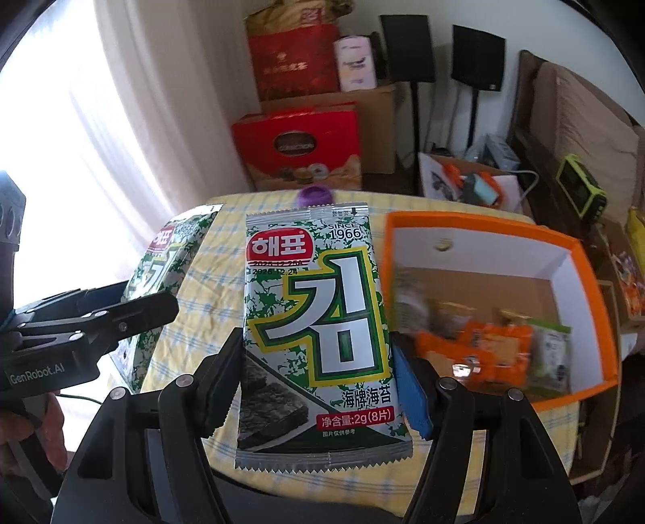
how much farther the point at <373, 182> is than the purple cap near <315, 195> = 49 cm
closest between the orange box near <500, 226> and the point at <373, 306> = The point at <373, 306>
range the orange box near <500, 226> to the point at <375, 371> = 22 cm
